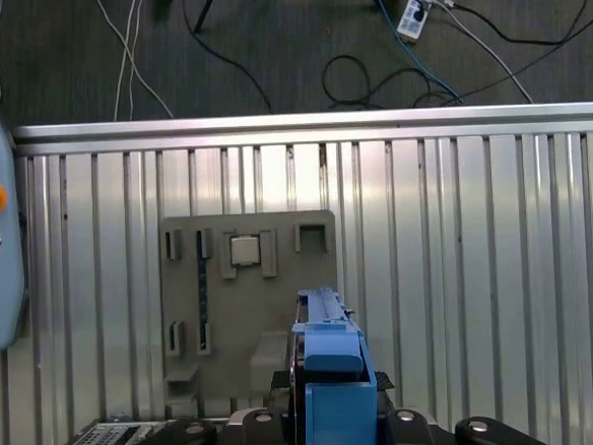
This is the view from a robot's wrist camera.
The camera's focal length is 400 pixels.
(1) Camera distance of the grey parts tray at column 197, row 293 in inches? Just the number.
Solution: 18.7
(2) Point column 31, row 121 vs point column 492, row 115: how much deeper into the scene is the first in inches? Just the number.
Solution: 34.7
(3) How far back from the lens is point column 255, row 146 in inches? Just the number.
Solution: 19.6
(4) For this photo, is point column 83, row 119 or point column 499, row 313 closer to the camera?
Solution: point column 499, row 313
